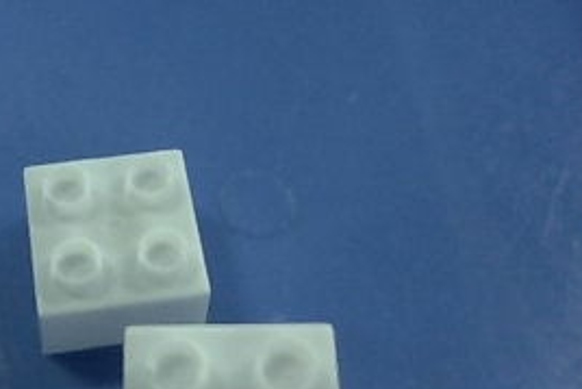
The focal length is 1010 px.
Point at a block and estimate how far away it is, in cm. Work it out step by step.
Location: (111, 222)
Edge pixels: (33, 260), (198, 240)
Size in the image = √((198 − 33)² + (260 − 240)²) = 166 px
Actual size ≈ 3.1 cm
Depth = focal length × actual size / size in the image = 1010 × 3.1 / 166 = 18.9 cm
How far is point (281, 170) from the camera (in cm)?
22.4
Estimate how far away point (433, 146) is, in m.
0.229
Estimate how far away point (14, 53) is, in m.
0.241
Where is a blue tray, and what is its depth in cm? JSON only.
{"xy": [478, 18], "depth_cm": 25.1}
